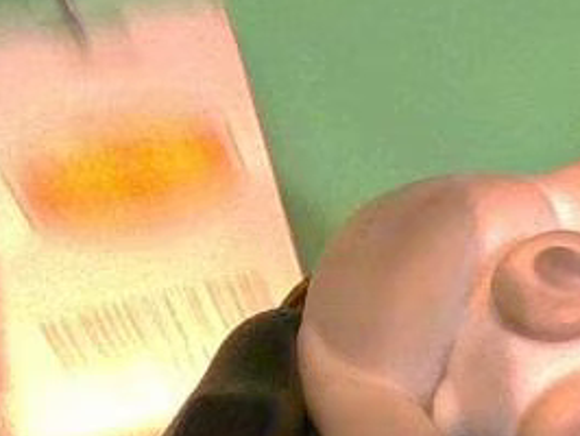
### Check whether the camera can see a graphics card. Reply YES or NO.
NO

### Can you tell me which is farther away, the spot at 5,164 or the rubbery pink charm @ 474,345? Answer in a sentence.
Seen from the camera, of the spot at 5,164 and the rubbery pink charm @ 474,345 the further one is the spot at 5,164.

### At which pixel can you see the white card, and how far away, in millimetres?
112,258, 143 mm

